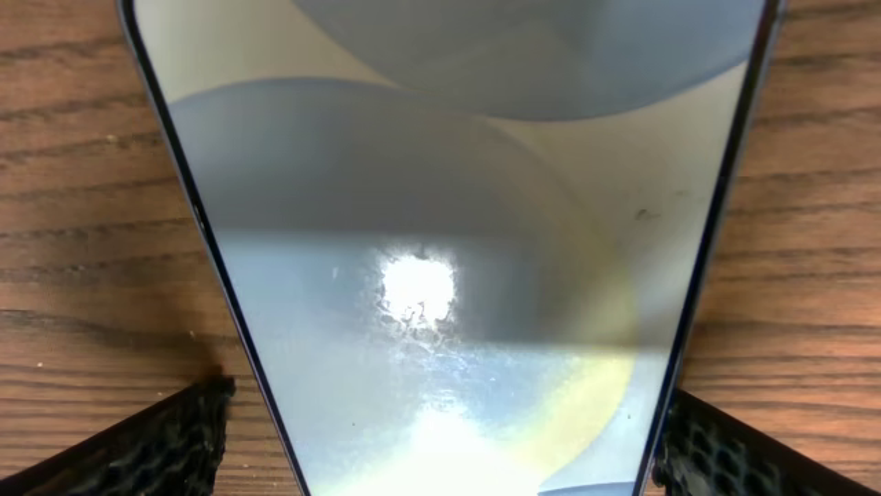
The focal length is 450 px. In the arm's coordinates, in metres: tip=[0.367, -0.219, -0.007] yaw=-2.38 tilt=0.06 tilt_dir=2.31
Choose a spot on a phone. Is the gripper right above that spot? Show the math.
Phone: pixel (457, 157)
Going straight down, the gripper lands at: (437, 407)
Error right in the image ≈ 0.003 m
Error up in the image ≈ 0.055 m
Image right, in the arm's axes = (cos(yaw), sin(yaw)) = (cos(-2.38), sin(-2.38)) = (-0.724, -0.690)
Image up, in the arm's axes = (-sin(yaw), cos(yaw)) = (0.690, -0.724)
Move = error right × image right + error up × image up = 0.003 × (-0.724, -0.690) + 0.055 × (0.690, -0.724) = (0.036, -0.042) m
Goal = tip + move = (0.367, -0.219) + (0.036, -0.042) = (0.403, -0.261) m
Distance to move = √(0.036² + (-0.042)²) = 0.055 m
Lined up (within 0.02 m)? 0.055 ≥ 0.02, so no
